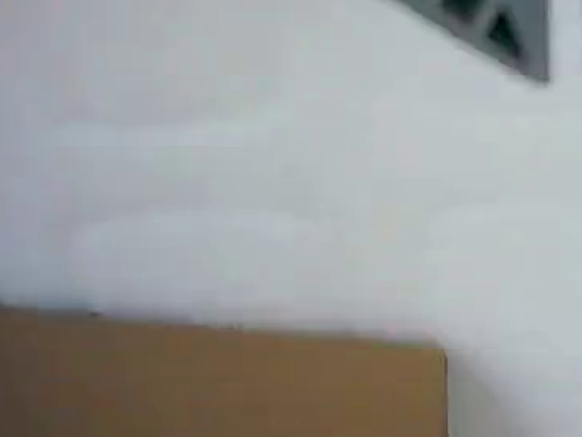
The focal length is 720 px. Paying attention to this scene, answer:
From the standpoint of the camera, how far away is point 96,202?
8.68 inches

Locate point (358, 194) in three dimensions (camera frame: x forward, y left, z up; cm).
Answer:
(20.8, -2.0, 0.7)

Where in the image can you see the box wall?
[154,397]

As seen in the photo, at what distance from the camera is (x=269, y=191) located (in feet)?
0.696

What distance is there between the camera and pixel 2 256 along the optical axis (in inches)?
9.04

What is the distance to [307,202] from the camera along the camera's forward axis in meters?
0.211

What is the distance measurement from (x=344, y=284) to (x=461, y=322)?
0.037m

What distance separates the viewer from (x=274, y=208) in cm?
21.3

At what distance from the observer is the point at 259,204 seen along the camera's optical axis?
8.41 inches

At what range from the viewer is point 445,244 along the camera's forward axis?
20.9 centimetres

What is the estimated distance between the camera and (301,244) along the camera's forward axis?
0.707 ft

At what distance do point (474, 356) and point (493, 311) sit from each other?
1.6 centimetres

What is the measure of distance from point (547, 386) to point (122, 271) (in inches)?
5.35

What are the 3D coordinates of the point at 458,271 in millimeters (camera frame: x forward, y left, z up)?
(211, -50, -16)
